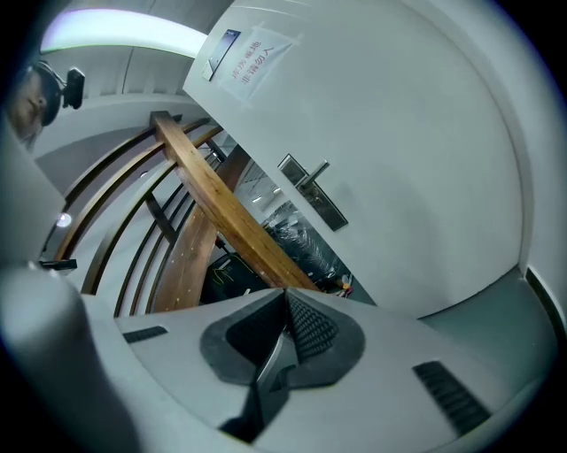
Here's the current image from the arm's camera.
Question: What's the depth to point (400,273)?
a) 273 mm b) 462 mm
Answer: b)

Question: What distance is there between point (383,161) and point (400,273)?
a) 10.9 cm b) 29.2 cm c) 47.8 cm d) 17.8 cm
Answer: c)

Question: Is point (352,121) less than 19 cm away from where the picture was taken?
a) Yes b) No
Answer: b)

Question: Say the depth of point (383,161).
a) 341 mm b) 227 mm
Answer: a)

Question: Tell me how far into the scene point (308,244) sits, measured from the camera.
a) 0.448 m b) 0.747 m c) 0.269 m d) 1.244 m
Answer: d)

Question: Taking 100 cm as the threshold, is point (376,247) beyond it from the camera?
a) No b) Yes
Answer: a)

